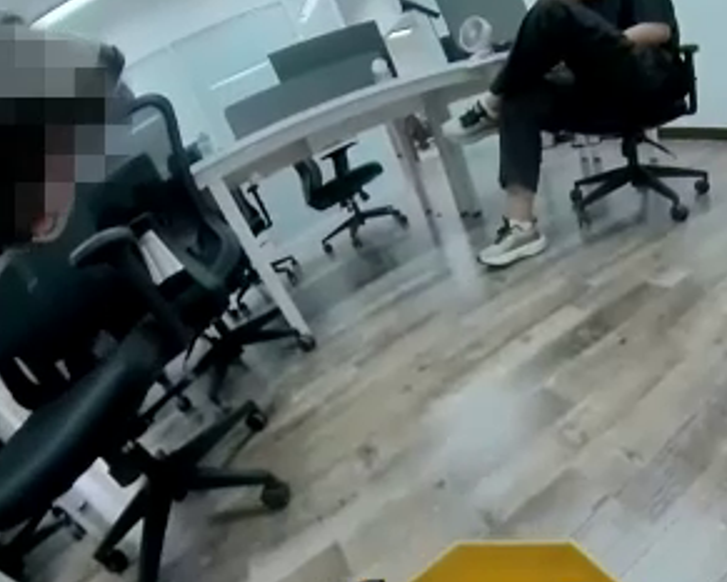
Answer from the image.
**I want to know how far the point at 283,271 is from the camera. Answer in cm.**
278.3 centimeters

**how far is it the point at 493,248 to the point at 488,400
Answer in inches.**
31.5 inches

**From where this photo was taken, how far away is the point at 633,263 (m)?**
1.020 meters

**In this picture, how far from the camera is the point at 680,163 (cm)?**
180.8 centimeters

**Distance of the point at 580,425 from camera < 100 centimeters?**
Yes

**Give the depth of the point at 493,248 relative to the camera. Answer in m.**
1.423 meters

